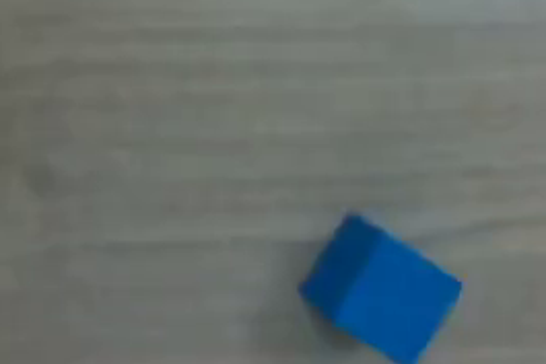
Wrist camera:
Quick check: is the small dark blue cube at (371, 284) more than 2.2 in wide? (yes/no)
no
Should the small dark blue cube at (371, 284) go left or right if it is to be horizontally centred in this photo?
left
